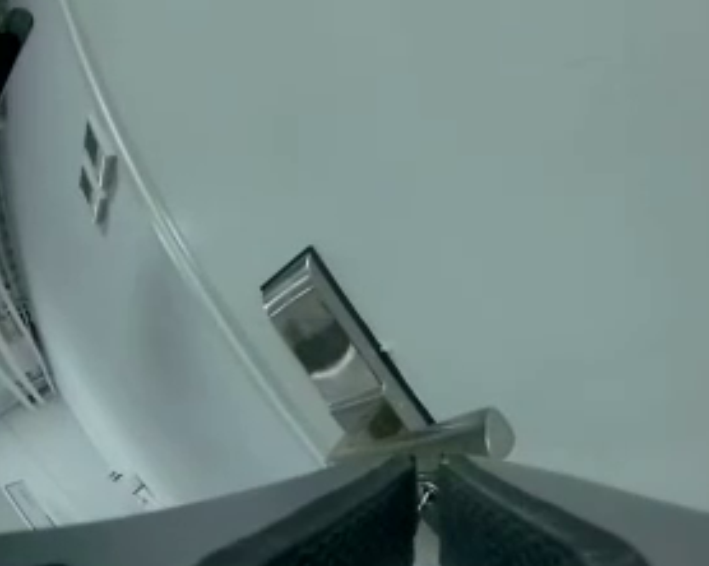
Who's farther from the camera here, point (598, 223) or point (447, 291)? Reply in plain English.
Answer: It would be point (447, 291).
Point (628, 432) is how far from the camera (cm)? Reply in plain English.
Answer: Its depth is about 17.7 cm.
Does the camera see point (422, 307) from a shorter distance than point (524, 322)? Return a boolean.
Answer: False
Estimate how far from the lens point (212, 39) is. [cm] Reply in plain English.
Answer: The camera is 26.9 cm from point (212, 39).
